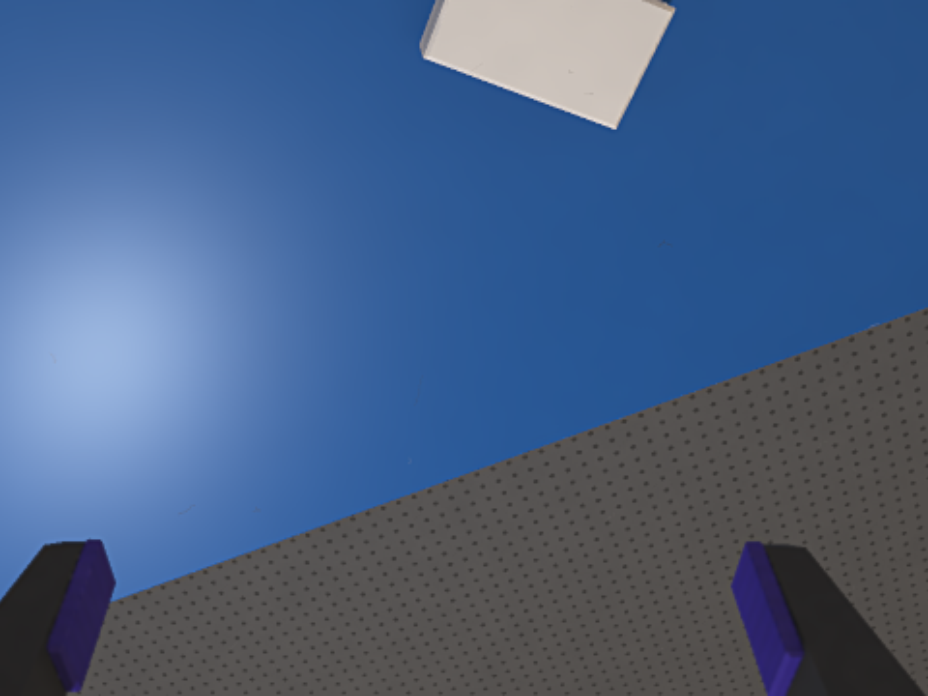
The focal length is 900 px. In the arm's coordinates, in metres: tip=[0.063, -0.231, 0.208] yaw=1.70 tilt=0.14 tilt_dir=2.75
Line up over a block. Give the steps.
Block: pixel (551, 49)
Where the gripper would land: (375, 127)
Error right in the image: about 0.054 m
Error up in the image: about 0.028 m
Image right, in the arm's axes = (cos(yaw), sin(yaw)) = (cos(1.70), sin(1.70)) = (-0.129, 0.992)
Image up, in the arm's axes = (-sin(yaw), cos(yaw)) = (-0.992, -0.129)
Move = error right * image right + error up * image up = 0.054 * (-0.129, 0.992) + 0.028 * (-0.992, -0.129) = (-0.035, 0.050) m
Goal = tip + move = (0.063, -0.231) + (-0.035, 0.050) = (0.028, -0.181) m
Distance to move = sqrt((-0.035)^2 + 0.050^2) = 0.061 m
Lined up before the move (within 0.02 m)? 0.061 >= 0.02, so no
